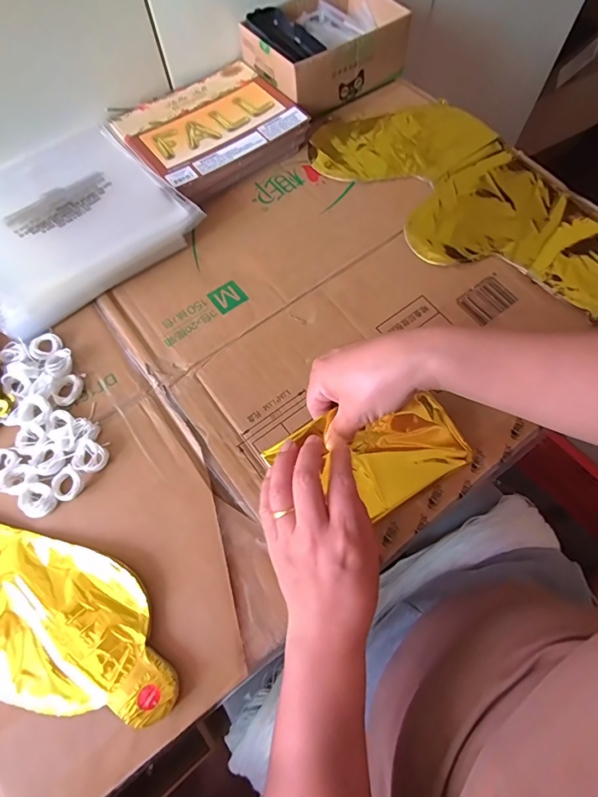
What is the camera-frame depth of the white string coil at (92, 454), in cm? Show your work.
Opposite edges: (75, 450), (105, 466)
Physical size across the view ≈ 3.0 cm
Apparent size = √((105 − 75)² + (466 − 450)²) = 34 px
Focal length ≈ 410 px
Depth = focal length × physical size / apparent size = 410 × 3.0 / 34 = 36.2 cm
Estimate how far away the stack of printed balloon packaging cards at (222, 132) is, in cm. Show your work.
Opposite edges: (150, 168), (283, 93)
Physical size across the view ≈ 19.0 cm
Apparent size = √((283 − 150)² + (168 − 93)²) = 153 px
Depth = focal length × physical size / apparent size = 410 × 19.0 / 153 = 50.9 cm
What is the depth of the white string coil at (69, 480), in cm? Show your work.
Opposite edges: (56, 497), (79, 473)
Physical size across the view ≈ 2.9 cm
Apparent size = √((79 − 56)² + (497 − 473)²) = 33 px
Depth = focal length × physical size / apparent size = 410 × 2.9 / 33 = 36.0 cm
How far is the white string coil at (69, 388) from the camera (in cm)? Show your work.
Opposite edges: (67, 374), (67, 407)
Physical size across the view ≈ 3.0 cm
Apparent size = 407 − 374 = 33 px
Depth = focal length × physical size / apparent size = 410 × 3.0 / 33 = 37.3 cm
